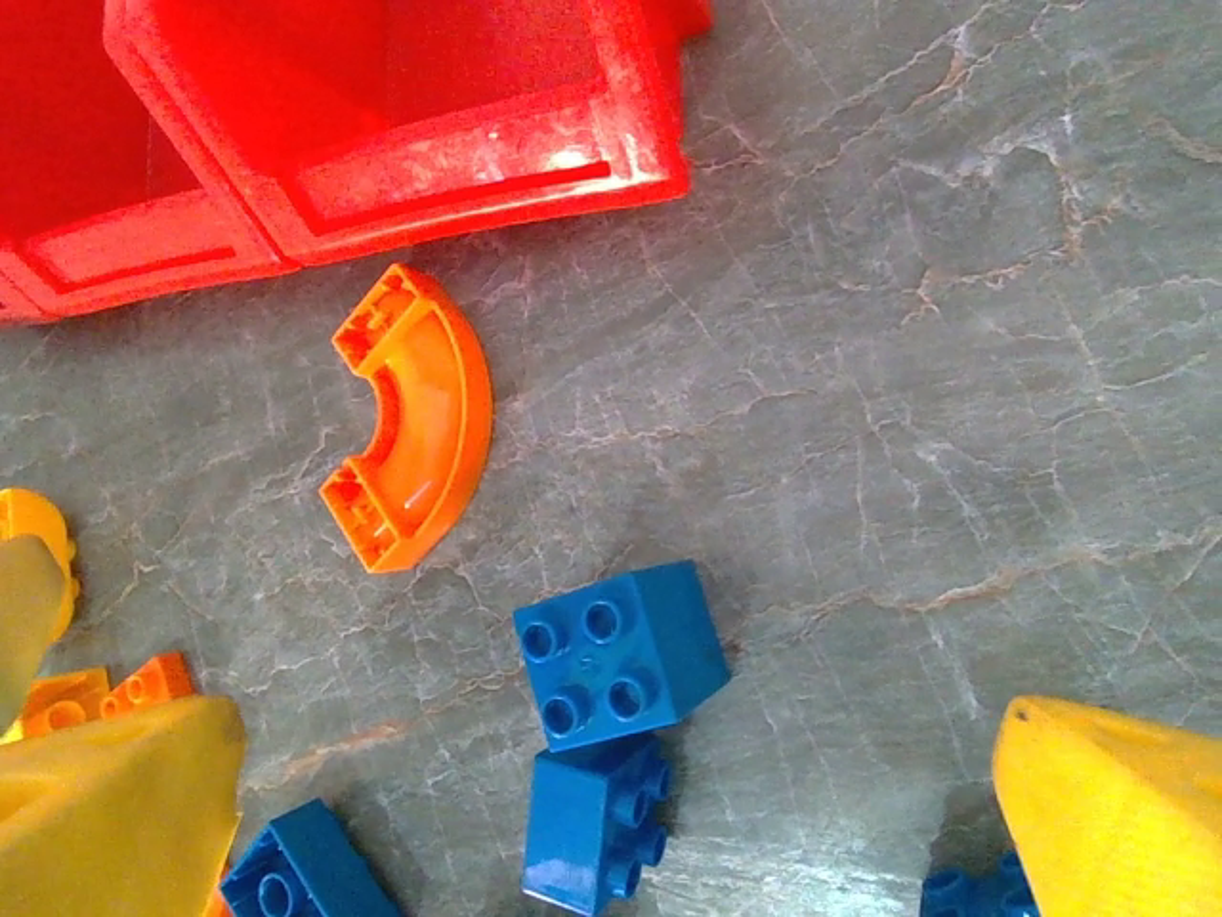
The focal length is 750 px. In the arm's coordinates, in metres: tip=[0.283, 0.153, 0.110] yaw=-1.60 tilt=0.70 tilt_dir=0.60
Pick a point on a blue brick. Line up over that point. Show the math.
Blue brick: pixel (621, 654)
Where the gripper would land: (799, 633)
Error right in the picture ≈ -0.028 m
Error up in the picture ≈ -0.001 m
Picture right, in the arm's axes = (cos(yaw), sin(yaw)) = (cos(-1.60), sin(-1.60)) = (-0.029, -1.000)
Picture up, in the arm's axes = (-sin(yaw), cos(yaw)) = (1.000, -0.029)
Move = error right × picture right + error up × picture up = -0.028 × (-0.029, -1.000) + (-0.001) × (1.000, -0.029) = (0.000, 0.028) m
Goal = tip + move = (0.283, 0.153) + (0.000, 0.028) = (0.283, 0.181) m
Distance to move = √(0.000² + 0.028²) = 0.028 m
Already lined up (within 0.02 m)? 0.028 ≥ 0.02, so no
